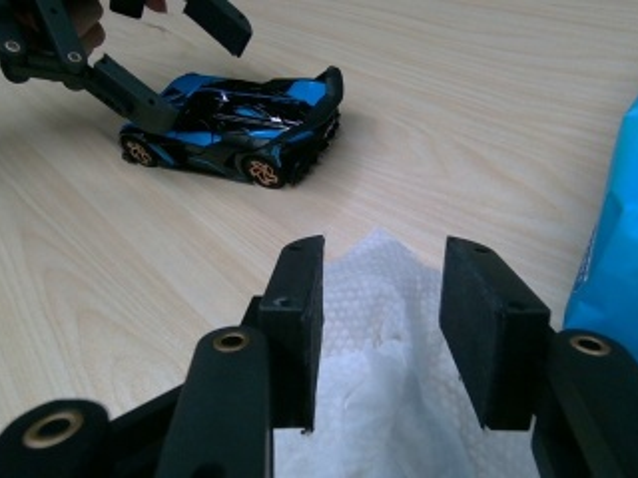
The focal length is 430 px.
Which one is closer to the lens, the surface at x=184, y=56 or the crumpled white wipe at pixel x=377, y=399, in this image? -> the crumpled white wipe at pixel x=377, y=399
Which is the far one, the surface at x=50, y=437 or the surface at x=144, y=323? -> the surface at x=144, y=323
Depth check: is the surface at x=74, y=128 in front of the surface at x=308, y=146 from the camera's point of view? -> nope
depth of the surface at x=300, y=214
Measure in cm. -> 21.6 centimetres
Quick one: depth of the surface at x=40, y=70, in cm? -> 20.4 centimetres
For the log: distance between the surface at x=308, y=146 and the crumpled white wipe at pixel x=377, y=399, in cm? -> 13.3 centimetres
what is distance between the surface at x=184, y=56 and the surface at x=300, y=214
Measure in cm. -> 23.0 centimetres
